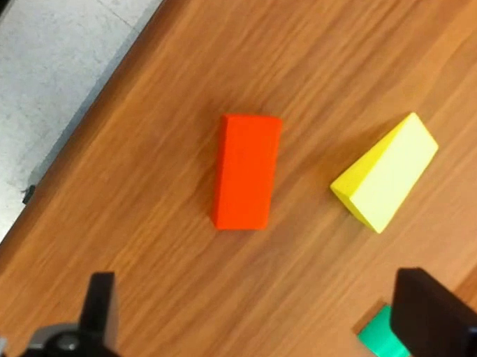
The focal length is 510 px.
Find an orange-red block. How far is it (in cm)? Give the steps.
Location: (249, 132)
Endpoints: (241, 229), (252, 116)
Apparent span = √((252 - 241)² + (229 - 116)²) = 114 px
True span ≈ 6.2 cm
Depth = focal length · true span / apparent span = 510 · 6.2 / 114 = 27.7 cm
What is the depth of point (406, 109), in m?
0.287
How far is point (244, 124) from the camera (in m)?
0.263
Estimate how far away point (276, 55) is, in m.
0.267
